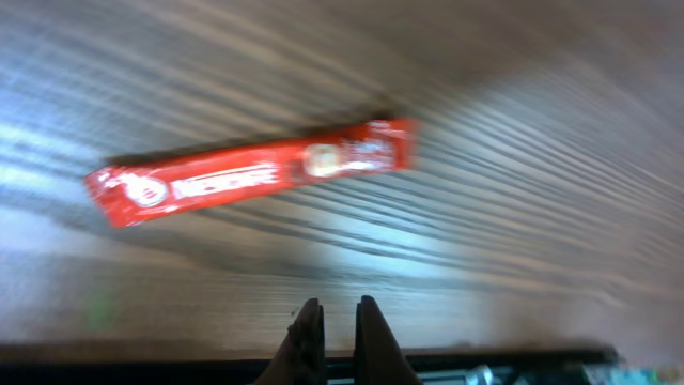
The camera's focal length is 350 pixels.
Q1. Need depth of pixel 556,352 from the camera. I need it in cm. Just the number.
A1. 43.7

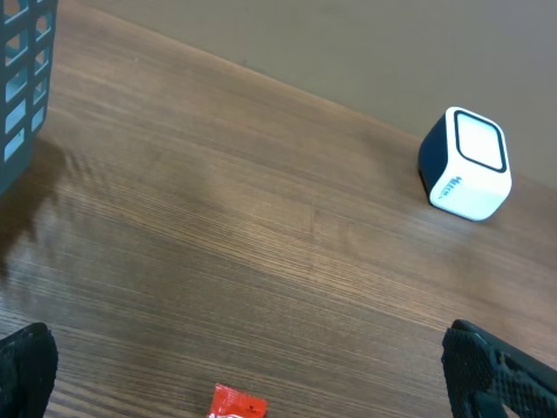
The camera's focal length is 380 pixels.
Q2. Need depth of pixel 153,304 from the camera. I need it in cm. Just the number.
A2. 24.8

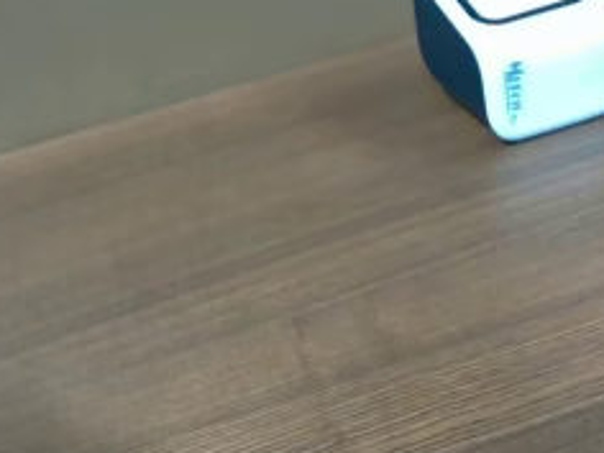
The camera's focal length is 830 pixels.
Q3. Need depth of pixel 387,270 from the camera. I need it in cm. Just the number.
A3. 40.4

